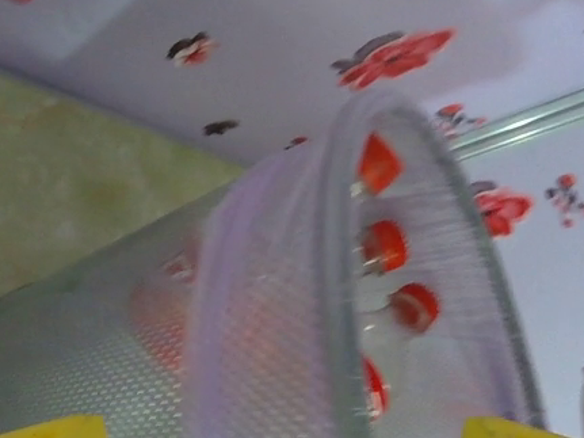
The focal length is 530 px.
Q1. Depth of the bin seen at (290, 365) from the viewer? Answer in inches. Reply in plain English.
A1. Depth: 5.3 inches.

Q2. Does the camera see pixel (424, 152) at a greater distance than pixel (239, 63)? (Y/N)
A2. N

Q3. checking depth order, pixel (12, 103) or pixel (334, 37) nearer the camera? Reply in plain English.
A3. I'd say pixel (12, 103).

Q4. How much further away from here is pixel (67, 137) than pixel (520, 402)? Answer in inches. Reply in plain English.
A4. 4.2 inches.

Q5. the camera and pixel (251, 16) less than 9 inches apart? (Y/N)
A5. N

